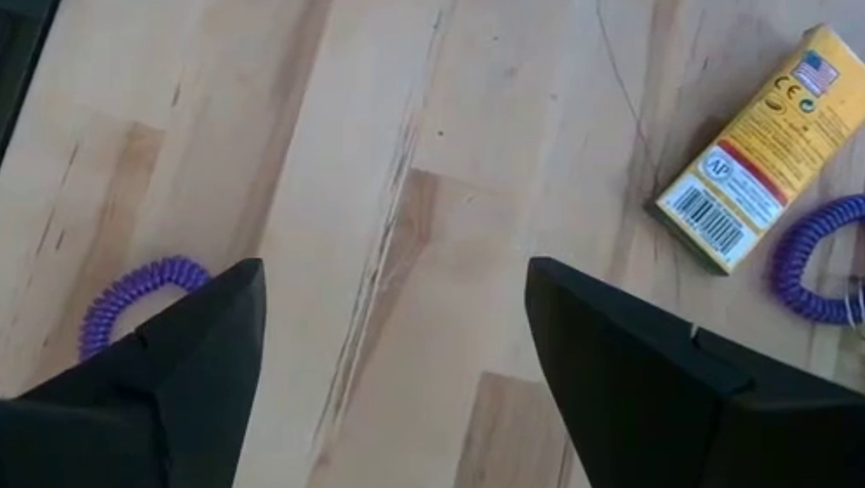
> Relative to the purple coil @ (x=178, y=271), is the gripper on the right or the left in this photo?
right
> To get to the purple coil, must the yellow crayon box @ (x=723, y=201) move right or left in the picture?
left
